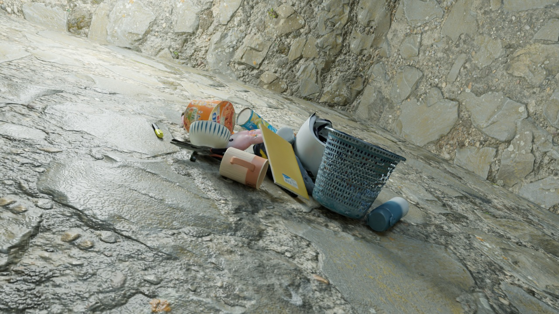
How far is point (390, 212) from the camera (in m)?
1.073
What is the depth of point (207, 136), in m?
1.096
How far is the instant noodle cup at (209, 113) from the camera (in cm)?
128.2
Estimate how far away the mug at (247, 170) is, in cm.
102.0
